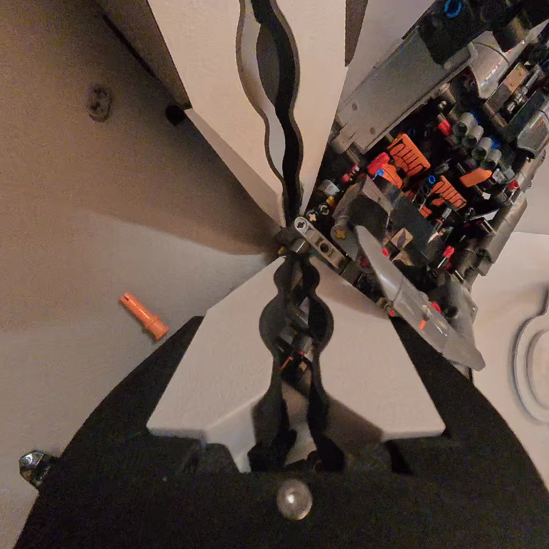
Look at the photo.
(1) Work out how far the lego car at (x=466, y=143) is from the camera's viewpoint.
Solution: 6.1 inches
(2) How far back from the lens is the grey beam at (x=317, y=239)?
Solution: 5.7 inches
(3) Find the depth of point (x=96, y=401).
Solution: 5.2 inches
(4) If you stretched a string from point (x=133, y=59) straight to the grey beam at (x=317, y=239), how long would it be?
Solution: 4.8 inches
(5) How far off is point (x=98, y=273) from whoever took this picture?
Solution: 5.5 inches
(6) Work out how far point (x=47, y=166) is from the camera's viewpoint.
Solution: 5.5 inches
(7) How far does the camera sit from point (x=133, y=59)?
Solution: 6.2 inches
